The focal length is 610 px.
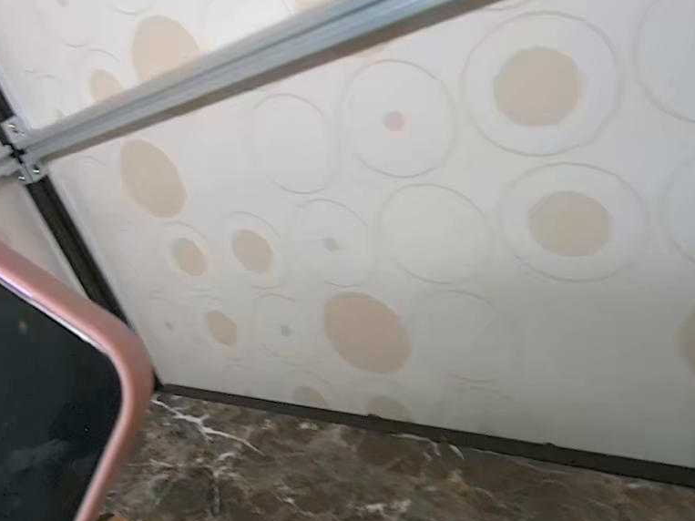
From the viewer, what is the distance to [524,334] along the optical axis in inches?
25.14

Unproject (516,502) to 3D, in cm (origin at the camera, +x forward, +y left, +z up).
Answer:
(61.0, -14.1, -20.4)

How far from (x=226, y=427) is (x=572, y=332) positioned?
1.422 ft

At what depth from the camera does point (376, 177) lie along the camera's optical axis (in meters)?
0.610

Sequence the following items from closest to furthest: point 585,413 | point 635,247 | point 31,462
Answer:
point 31,462 < point 635,247 < point 585,413

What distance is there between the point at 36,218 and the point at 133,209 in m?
0.183

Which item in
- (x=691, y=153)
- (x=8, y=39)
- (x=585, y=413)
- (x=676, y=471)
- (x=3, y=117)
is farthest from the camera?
(x=3, y=117)

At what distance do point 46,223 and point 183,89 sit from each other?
15.74 inches

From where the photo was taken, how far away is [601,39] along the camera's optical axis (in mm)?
474

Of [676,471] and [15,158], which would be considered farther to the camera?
[15,158]

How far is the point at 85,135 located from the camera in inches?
28.44

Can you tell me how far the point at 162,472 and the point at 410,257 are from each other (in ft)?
1.385

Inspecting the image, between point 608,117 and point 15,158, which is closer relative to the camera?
point 608,117

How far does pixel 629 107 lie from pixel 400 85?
0.160 m

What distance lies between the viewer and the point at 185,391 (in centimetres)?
94.2

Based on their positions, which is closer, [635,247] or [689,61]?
[689,61]

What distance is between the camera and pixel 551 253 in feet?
1.905

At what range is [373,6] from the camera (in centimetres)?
49.2

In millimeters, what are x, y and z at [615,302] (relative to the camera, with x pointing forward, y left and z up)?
(583, -207, -33)

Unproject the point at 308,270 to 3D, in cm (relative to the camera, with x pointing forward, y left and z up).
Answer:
(71.7, 5.0, -1.1)

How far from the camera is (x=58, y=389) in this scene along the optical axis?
115mm

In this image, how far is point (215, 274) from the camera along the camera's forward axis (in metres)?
0.795

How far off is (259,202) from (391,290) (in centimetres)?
16.8
